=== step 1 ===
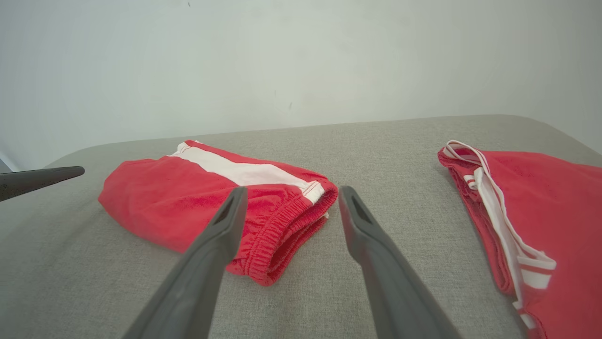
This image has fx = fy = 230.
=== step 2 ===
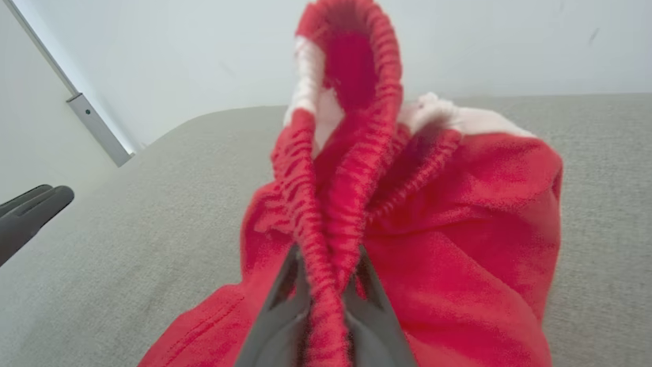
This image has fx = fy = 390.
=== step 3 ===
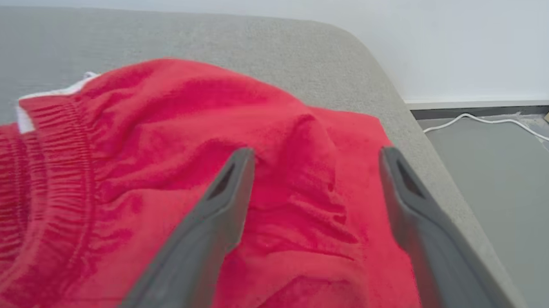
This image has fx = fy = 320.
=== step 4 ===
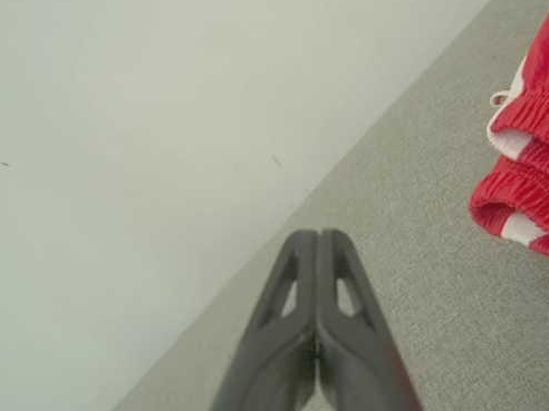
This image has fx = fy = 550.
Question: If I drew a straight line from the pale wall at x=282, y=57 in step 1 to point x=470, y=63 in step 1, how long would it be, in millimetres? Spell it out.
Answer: four hundred two millimetres

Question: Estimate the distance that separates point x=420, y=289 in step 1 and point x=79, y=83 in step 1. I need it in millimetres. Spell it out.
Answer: eight hundred sixty-five millimetres

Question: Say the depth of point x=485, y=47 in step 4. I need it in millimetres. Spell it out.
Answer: three hundred eighty-eight millimetres

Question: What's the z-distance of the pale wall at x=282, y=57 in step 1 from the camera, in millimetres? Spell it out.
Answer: five hundred ten millimetres

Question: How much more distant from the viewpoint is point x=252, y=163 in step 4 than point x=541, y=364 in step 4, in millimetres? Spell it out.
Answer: four hundred thirty-one millimetres

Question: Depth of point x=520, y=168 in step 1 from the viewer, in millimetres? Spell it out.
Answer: two hundred twenty-one millimetres

